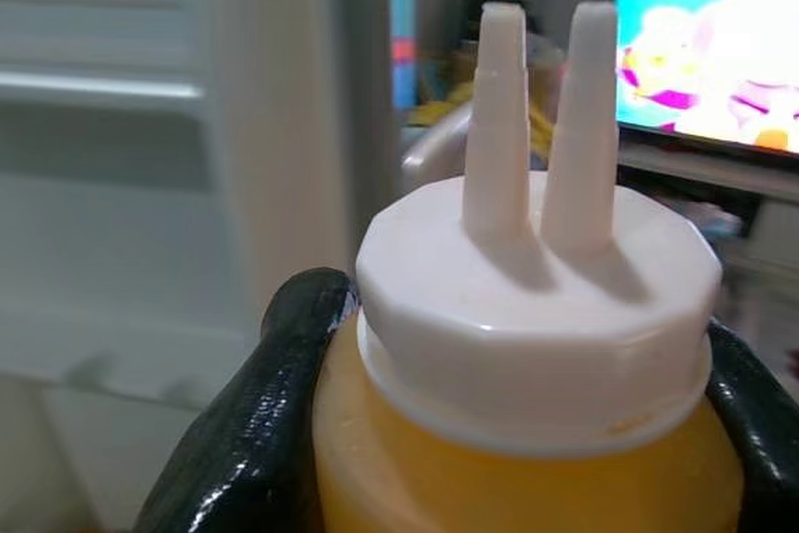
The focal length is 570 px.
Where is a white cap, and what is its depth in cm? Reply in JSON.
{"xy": [494, 279], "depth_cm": 5.9}
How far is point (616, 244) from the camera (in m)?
0.065
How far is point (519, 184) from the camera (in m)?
0.063
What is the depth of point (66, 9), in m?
0.262
